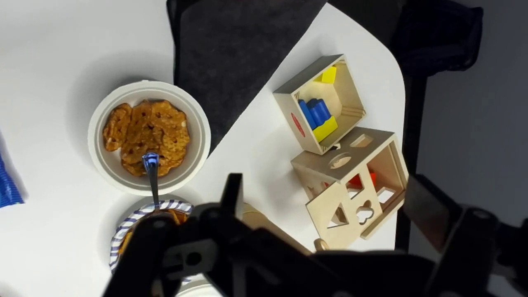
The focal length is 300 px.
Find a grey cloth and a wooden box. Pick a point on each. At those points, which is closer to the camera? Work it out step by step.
Grey cloth: at (241, 34), depth ≈ 48.7 cm
Wooden box: at (338, 93), depth ≈ 60.8 cm
Comparison: 48.7 < 60.8
Answer: grey cloth
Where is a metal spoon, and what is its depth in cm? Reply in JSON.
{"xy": [151, 157], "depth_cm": 37.8}
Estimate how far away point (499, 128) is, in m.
1.409
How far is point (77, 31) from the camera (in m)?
0.390
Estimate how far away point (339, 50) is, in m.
0.600
